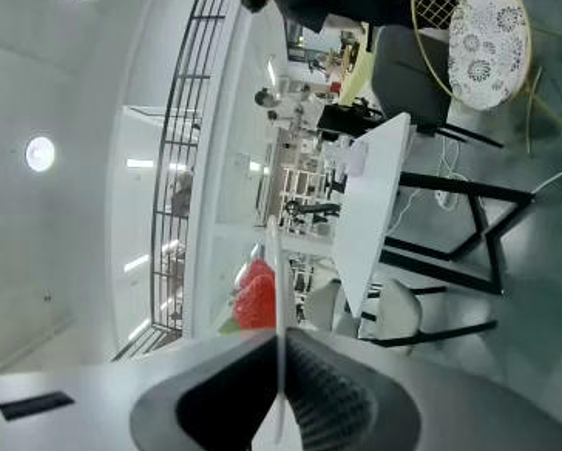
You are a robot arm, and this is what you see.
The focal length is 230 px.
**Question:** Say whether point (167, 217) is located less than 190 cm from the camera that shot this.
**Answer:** No.

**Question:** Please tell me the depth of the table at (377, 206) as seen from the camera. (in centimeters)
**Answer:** 77 cm.

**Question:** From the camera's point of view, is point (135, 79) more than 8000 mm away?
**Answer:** No.

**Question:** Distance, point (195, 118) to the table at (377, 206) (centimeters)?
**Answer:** 418 cm.

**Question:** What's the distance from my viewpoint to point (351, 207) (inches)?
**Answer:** 45 in.

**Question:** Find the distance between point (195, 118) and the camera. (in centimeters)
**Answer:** 394 cm.

